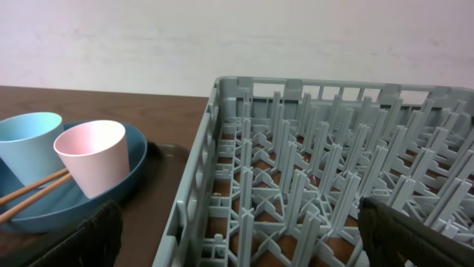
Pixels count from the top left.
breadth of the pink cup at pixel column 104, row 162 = 3in
